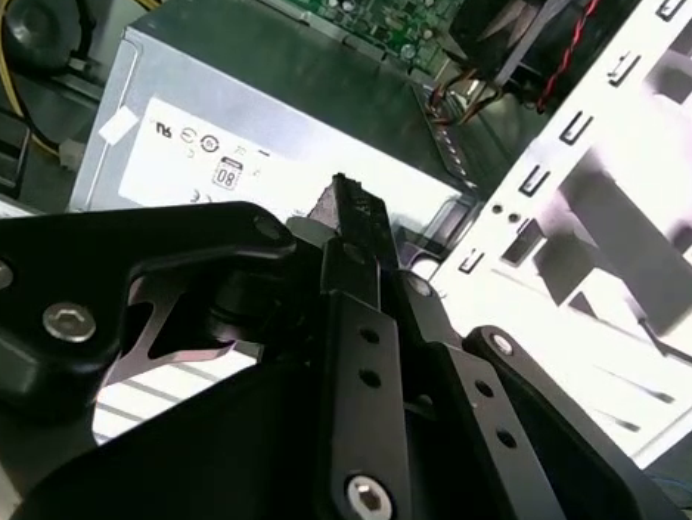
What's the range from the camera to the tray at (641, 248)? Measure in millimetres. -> 326 millimetres.
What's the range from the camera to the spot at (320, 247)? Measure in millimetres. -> 127 millimetres.
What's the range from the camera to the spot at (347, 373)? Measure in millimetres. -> 81 millimetres.
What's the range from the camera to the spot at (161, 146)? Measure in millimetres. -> 210 millimetres.
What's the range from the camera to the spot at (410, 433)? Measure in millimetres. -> 88 millimetres.
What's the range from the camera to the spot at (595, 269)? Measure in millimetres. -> 379 millimetres.
